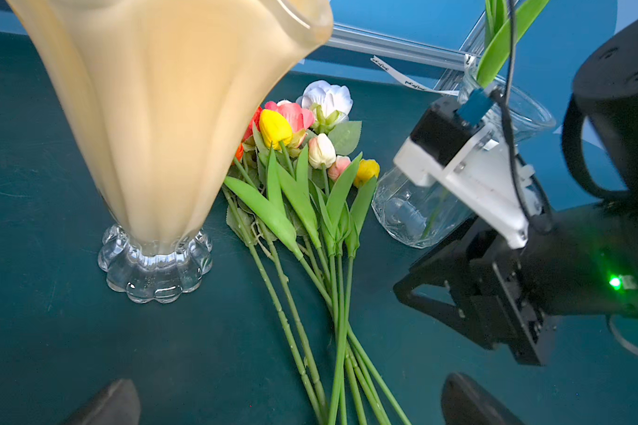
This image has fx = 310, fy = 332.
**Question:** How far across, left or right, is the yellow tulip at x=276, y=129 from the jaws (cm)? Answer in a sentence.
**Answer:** Seen from the wrist camera, the yellow tulip at x=276, y=129 is offset from the fingertips by 1.6 centimetres to the left.

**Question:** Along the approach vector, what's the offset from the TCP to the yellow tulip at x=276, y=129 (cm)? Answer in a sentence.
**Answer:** The remaining forward travel before the fingers are even with the yellow tulip at x=276, y=129 is 26.7 centimetres.

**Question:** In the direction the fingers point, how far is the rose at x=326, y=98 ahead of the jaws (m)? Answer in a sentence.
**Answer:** In the pointing direction, the distance still to close between the jaws and the rose at x=326, y=98 is 0.318 metres.

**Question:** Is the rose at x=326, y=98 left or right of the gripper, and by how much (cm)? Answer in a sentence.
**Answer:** The left/right displacement of the rose at x=326, y=98 relative to the tool tip is 4.2 centimetres to the right.

